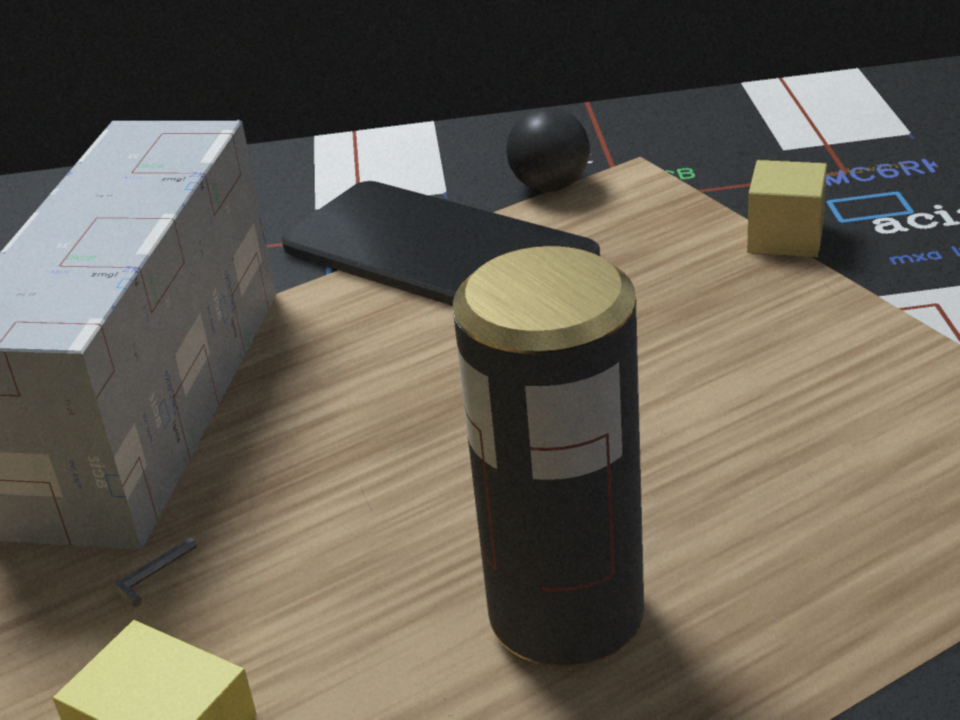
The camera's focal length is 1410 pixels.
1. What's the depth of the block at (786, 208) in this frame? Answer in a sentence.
It's 64.5 centimeters away.
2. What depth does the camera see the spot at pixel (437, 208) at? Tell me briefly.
Close to 70.9 centimeters.
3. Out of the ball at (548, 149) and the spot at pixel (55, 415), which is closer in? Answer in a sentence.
The spot at pixel (55, 415) sits closer.
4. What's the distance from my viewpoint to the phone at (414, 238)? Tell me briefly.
About 68.7 centimeters.
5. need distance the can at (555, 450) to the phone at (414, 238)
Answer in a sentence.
They're about 29.7 centimeters apart.
